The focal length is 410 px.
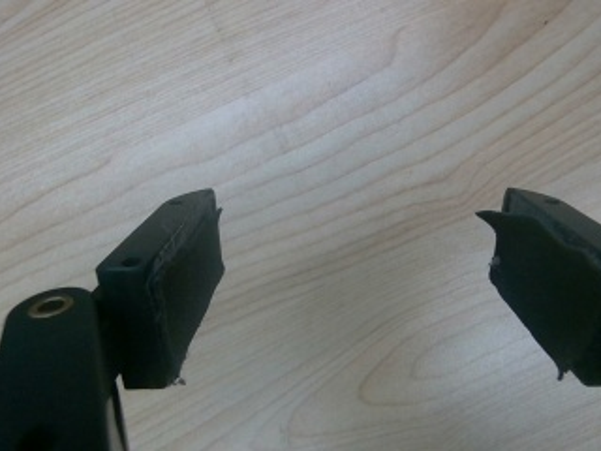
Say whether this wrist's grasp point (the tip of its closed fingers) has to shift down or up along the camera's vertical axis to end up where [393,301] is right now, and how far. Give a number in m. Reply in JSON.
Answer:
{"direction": "down", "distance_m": 0.034}

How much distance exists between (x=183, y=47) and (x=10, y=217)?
103 millimetres

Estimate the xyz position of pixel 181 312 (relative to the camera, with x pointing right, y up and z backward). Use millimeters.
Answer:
(-25, -18, -86)

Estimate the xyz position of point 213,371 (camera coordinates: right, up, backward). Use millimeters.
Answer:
(-34, -57, -162)

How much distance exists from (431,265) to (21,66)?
0.198 meters

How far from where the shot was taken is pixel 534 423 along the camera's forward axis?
0.143 m

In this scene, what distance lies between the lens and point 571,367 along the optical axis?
0.077m

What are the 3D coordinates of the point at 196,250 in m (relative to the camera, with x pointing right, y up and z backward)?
(-0.024, -0.006, -0.095)

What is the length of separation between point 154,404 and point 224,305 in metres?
0.047

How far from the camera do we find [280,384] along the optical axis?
157 mm

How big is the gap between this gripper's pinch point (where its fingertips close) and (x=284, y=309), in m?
0.068

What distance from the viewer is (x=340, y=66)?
172 mm

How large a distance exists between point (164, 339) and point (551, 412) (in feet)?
0.468

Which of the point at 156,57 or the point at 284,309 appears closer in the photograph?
the point at 284,309

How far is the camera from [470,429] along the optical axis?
14.6 cm

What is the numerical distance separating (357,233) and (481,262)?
4.9cm

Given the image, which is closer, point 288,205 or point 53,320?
point 53,320

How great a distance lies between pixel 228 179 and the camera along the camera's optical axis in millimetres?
171

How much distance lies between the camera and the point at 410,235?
158 mm

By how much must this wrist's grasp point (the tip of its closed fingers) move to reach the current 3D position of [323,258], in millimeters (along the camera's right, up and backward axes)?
(-3, -18, -55)

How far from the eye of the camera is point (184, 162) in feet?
0.573

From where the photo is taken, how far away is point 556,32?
16.2cm

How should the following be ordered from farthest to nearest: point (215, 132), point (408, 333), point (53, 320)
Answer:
point (215, 132) > point (408, 333) > point (53, 320)

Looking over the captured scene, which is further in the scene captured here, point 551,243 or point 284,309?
point 284,309

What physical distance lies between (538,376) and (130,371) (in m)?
0.140

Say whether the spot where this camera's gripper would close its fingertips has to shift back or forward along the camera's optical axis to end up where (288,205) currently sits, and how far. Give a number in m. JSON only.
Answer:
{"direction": "forward", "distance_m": 0.059}

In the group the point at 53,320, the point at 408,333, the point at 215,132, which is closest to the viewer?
the point at 53,320
